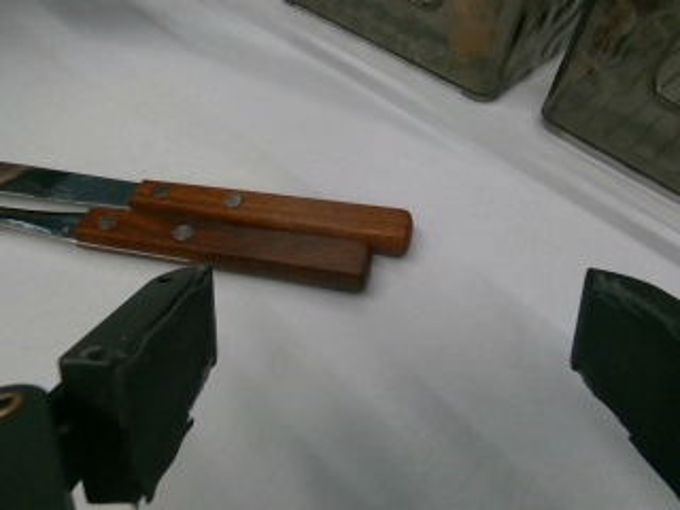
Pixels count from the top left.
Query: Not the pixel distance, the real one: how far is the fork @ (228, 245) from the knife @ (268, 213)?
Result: 1.7 cm
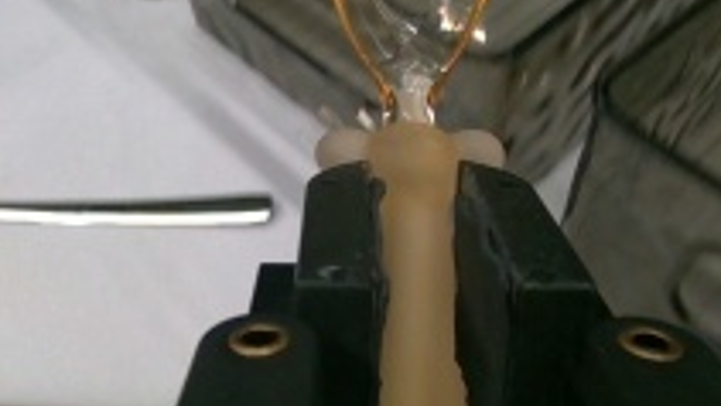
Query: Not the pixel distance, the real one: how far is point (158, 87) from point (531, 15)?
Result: 14.4 cm
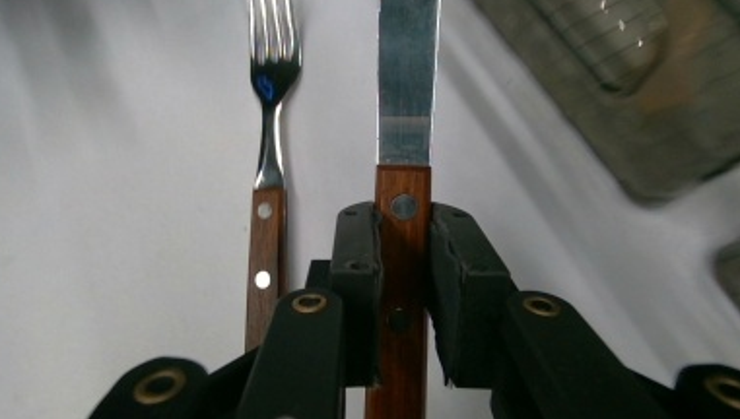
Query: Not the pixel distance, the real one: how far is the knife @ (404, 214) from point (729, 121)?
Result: 8.6 cm
